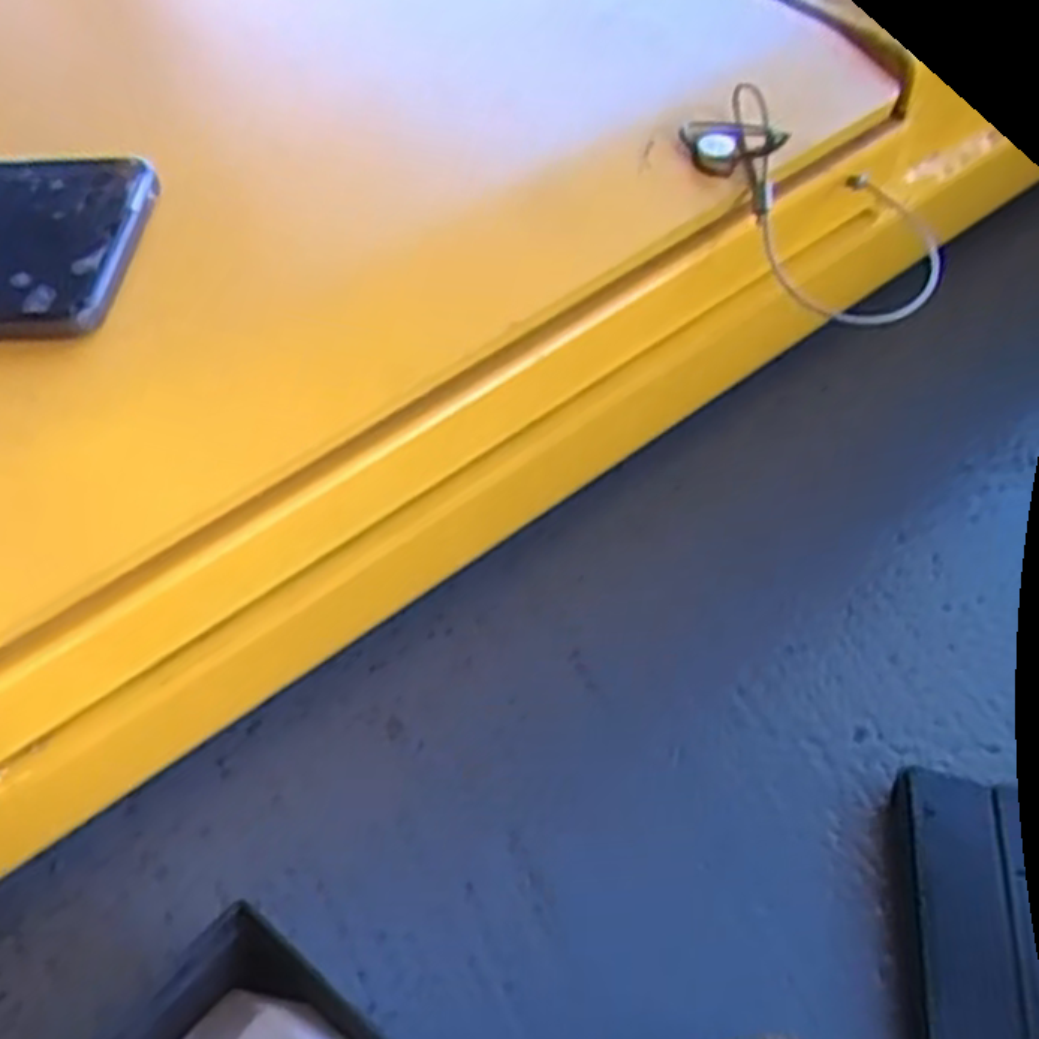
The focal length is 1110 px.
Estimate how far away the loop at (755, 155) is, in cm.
39.0
